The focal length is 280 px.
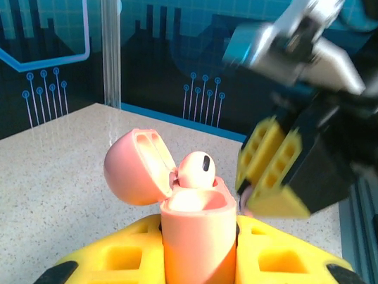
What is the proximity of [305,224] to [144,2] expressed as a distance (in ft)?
2.199

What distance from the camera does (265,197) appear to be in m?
0.182

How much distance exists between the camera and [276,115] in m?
0.208

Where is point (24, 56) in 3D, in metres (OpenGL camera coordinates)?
(-0.369, 0.192, -0.616)

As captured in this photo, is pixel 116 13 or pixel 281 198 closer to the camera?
pixel 281 198

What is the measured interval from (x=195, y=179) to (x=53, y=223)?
0.397m

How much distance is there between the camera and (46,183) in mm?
496

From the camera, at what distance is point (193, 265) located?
6.8 cm

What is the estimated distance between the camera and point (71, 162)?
22.07 inches

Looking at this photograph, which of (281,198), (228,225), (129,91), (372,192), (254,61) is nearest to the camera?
(228,225)

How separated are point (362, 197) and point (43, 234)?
568 mm

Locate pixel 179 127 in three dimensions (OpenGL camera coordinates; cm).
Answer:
(-2.6, 3.9, -74.8)

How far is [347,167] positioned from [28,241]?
0.402 meters

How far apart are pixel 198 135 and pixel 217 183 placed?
0.624 meters

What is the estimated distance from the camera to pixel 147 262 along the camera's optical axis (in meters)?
0.064

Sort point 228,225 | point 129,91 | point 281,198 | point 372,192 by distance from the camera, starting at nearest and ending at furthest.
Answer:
point 228,225, point 281,198, point 372,192, point 129,91

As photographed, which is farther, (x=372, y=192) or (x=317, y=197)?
(x=372, y=192)

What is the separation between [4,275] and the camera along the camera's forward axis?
1.106ft

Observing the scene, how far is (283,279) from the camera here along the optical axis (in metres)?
0.057

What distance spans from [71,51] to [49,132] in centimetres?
22.3

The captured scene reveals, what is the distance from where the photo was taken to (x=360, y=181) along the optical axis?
1.916ft

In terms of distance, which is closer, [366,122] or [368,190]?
[366,122]

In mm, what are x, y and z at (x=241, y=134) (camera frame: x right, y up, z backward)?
(148, 20, -764)
